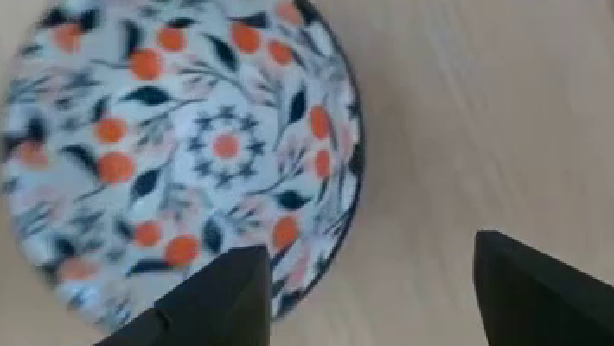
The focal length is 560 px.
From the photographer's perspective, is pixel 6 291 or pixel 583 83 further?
pixel 6 291

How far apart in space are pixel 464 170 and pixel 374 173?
0.105ft

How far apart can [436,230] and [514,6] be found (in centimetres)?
8.3

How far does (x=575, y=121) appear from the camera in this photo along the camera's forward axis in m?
0.186

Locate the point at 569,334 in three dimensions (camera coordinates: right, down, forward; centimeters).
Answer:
(3.4, 2.1, 7.2)

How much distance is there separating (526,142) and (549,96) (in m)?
0.017

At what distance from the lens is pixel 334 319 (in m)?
0.211

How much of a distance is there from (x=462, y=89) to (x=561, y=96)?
0.107 ft

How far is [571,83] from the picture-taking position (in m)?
0.186

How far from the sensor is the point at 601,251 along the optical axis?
0.186 m

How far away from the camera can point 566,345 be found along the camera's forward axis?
0.074 metres

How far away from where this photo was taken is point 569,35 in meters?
0.185

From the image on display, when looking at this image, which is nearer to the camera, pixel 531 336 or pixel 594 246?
pixel 531 336

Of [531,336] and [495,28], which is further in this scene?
[495,28]

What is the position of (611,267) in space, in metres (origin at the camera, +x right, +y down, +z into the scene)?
(0.102, 0.031, 0.186)

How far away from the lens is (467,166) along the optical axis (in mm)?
196

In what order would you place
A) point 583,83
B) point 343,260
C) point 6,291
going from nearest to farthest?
point 583,83 < point 343,260 < point 6,291

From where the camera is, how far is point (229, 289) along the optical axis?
8.1 centimetres

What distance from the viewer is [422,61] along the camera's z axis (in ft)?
0.650

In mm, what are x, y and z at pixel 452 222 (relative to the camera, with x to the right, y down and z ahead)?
(52, 17, 198)

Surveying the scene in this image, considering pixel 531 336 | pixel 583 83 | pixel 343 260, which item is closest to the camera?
pixel 531 336

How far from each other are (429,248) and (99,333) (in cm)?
14.2
